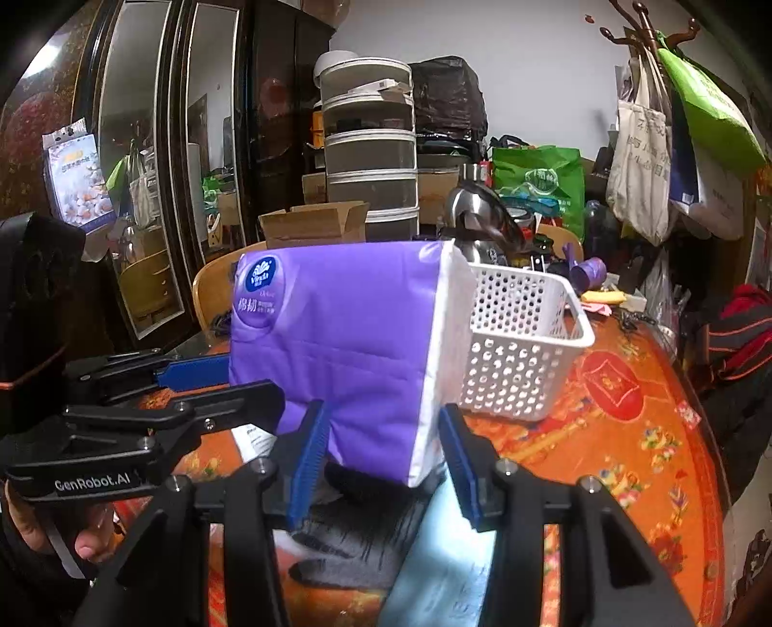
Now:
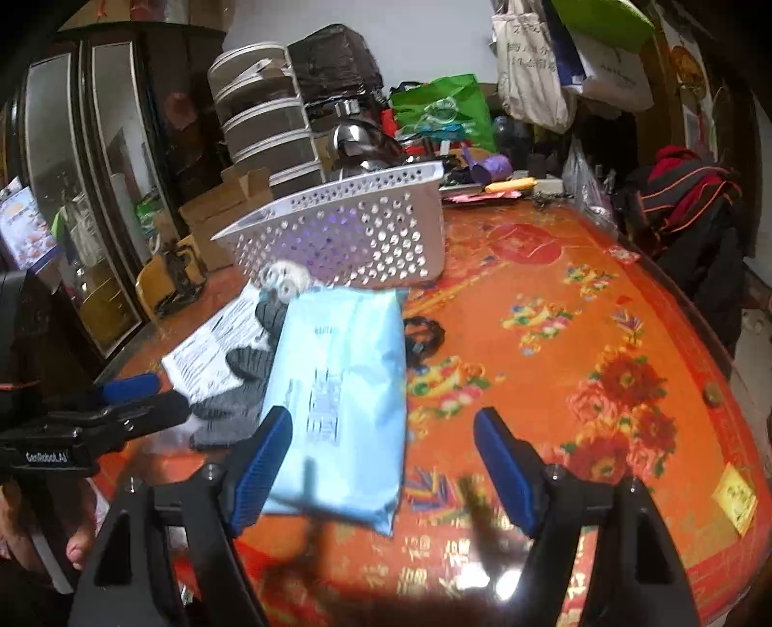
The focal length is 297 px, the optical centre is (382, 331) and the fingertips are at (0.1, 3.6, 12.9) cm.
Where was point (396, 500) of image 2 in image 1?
out of view
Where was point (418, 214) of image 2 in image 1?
[559, 369]
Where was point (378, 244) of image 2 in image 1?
[509, 383]
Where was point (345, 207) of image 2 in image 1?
[495, 343]
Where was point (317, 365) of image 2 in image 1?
[474, 560]
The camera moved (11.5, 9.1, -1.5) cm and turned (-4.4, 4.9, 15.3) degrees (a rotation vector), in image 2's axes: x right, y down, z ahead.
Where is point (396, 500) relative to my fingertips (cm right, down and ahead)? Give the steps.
Same point in image 1: out of view, so can't triangulate
Depth ≈ 13.1 cm
Right of the camera ≈ 0.7 cm
Down from the camera ≈ 8.5 cm
Offset = (right, down, depth) - fingertips = (0.7, 8.5, 13.1) - (0.1, 3.6, 12.9) = (0.6, 4.9, 0.2) cm
Between the fingers? no
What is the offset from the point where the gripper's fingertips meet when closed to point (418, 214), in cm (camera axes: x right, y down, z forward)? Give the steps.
Same point in image 1: (559, 369)
Lens distortion: too large to triangulate
Depth ≈ 27.9 cm
Right of the camera ≈ 3.5 cm
Down from the camera ≈ -11.7 cm
Offset = (right, down, depth) - fingertips = (3.5, -11.7, 27.9) - (0.1, 3.6, 12.9) = (3.4, -15.3, 15.0) cm
Between the fingers? no
